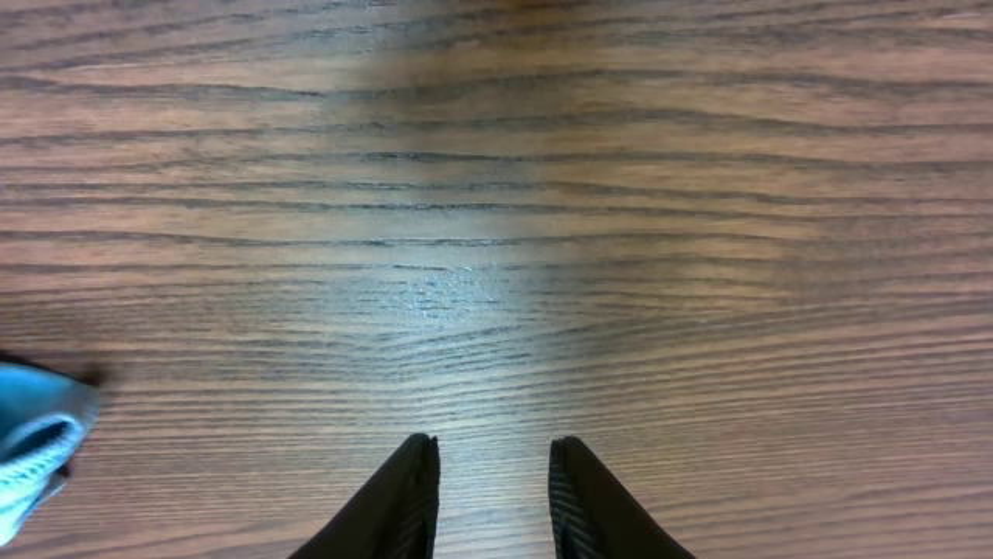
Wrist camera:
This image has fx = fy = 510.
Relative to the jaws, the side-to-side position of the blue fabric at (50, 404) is 5 inches left.
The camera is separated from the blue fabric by 6 inches.
